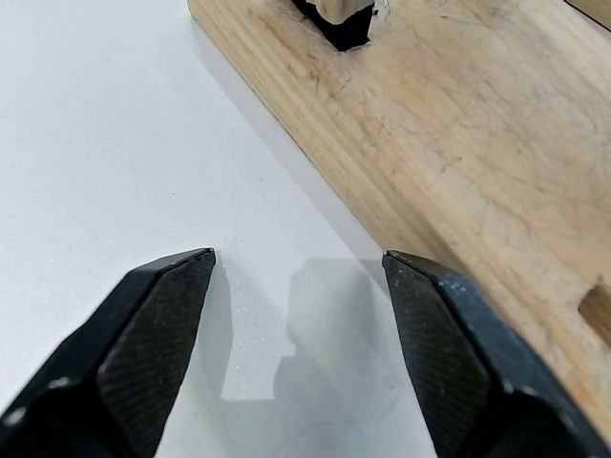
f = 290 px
[request] Depth to point 435,108, please. Measure in centimetres.
[reply] ~10.5 centimeters
[request] Determine the distance from point 587,360 to point 45,172. Measure in centimetres.
[reply] ~18.8 centimeters
[request] which one is more distant point 45,172 or point 587,360
[reply] Point 45,172
[request] Which one is more distant from the lens: point 222,186 or point 217,54?
[reply] Point 217,54
